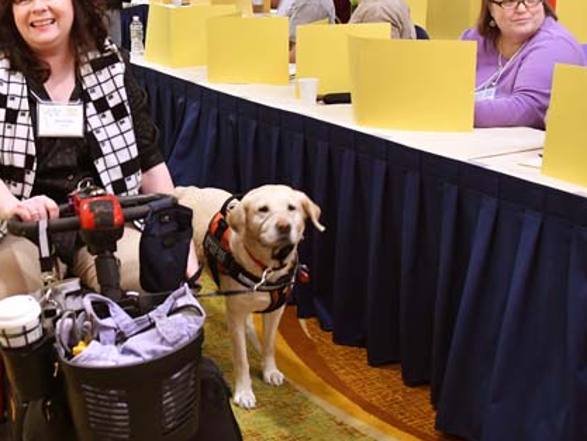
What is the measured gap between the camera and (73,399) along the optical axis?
1.65 m

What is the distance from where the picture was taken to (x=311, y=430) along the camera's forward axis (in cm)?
278

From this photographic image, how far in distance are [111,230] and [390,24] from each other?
2150 millimetres

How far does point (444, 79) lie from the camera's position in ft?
9.85

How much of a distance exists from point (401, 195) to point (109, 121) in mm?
990

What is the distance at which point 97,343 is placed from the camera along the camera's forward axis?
1.69 metres

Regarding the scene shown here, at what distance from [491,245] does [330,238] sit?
847 millimetres

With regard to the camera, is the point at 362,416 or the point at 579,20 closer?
the point at 362,416

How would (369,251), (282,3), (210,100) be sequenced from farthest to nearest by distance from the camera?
(282,3)
(210,100)
(369,251)

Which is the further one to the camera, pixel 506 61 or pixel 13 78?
pixel 506 61

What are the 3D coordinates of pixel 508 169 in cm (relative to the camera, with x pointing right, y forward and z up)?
(53, 258, 13)

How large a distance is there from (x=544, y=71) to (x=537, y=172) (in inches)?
27.7

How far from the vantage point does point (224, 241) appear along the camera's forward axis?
9.08ft

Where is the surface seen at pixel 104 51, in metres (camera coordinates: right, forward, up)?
(-0.45, 2.38, 0.40)

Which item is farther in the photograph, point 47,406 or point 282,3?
point 282,3

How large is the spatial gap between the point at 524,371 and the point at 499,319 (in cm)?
15

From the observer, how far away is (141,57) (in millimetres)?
4975

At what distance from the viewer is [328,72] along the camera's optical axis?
3620mm

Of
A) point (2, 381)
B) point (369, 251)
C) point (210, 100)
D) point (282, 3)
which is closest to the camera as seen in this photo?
point (2, 381)

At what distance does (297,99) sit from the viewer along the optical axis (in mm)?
3607

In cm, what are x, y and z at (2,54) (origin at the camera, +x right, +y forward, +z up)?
(-67, 229, 38)

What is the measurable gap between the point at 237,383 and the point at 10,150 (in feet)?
3.44

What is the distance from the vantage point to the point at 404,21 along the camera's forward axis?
12.7 ft
